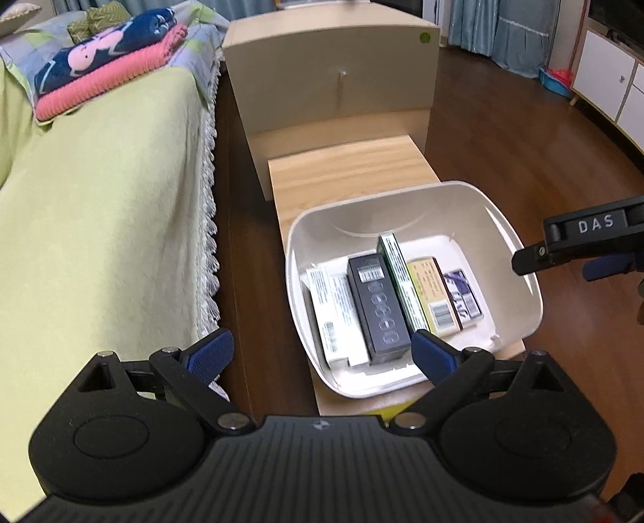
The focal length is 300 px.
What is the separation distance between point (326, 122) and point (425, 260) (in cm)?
34.8

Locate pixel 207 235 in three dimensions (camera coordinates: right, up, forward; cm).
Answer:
(-22.6, 5.2, 57.6)

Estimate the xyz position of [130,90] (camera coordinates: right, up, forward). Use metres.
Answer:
(-0.466, 0.416, 0.543)

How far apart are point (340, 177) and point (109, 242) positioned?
416mm

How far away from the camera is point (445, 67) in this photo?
57.13 inches

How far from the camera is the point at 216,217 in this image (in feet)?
2.648

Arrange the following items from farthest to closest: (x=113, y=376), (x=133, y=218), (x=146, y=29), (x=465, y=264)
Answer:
(x=146, y=29) > (x=465, y=264) > (x=133, y=218) > (x=113, y=376)

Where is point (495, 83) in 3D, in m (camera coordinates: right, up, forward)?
(1.024, 1.048, 1.335)

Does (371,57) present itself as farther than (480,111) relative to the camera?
No

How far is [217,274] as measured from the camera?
27.56 inches

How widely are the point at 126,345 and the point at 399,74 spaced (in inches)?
23.62

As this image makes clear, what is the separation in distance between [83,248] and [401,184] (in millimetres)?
515

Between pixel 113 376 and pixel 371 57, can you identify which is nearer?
pixel 113 376

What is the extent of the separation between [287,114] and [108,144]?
0.328 meters

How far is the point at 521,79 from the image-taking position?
4.631 ft

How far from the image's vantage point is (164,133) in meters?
0.440

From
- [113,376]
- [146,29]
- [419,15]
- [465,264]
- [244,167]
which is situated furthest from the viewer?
[419,15]

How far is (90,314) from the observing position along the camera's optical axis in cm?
22.0

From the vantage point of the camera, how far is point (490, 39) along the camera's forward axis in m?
1.429

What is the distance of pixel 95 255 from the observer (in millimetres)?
256

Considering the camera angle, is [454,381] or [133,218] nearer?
[454,381]

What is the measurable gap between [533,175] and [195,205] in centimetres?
106.9

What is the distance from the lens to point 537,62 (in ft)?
4.270
